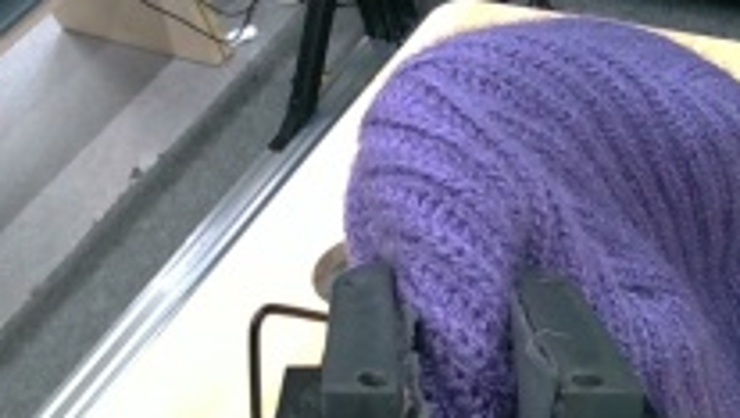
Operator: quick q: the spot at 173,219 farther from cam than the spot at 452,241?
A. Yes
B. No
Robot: A.
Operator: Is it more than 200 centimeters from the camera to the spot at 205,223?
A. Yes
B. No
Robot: B.
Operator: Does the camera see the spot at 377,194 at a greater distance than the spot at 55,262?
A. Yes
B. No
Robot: B.
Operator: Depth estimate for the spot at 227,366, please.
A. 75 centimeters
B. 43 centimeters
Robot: B.
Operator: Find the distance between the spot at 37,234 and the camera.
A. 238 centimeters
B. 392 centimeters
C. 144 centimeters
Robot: C.
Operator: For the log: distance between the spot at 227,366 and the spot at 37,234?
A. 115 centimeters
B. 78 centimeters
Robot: A.
